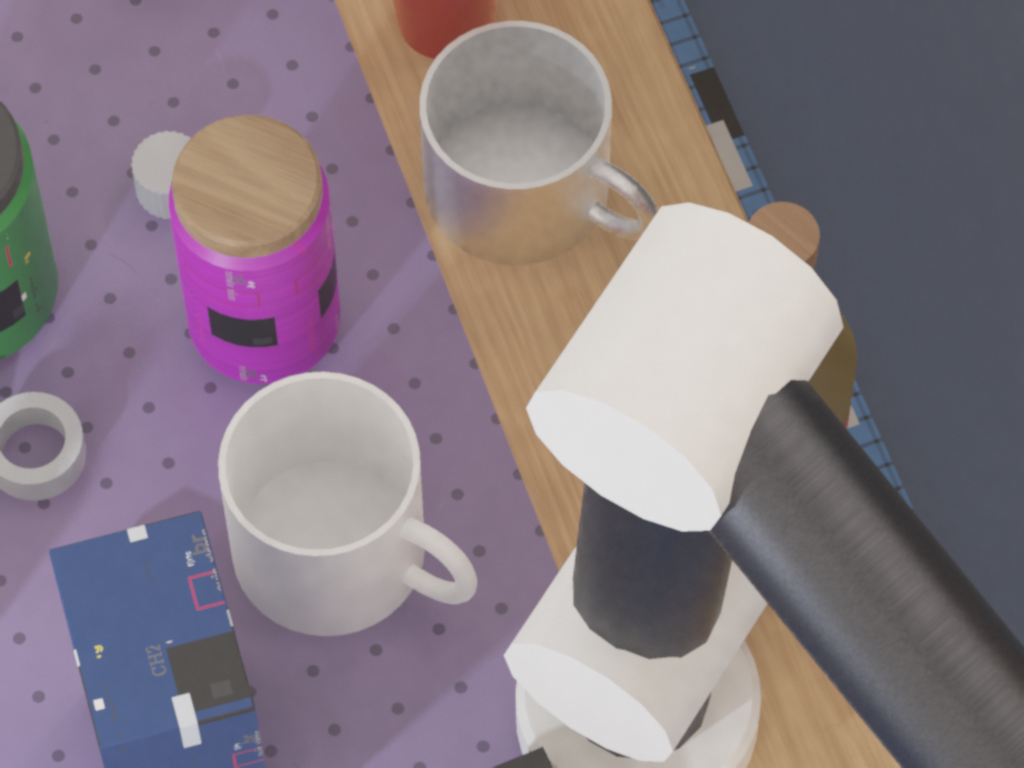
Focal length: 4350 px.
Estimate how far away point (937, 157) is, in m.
2.557
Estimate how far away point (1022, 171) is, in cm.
239.4
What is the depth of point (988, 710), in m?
1.627
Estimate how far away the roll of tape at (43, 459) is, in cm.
209.3
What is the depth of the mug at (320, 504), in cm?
201.1
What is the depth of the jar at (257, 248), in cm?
199.5
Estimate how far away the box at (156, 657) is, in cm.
183.3
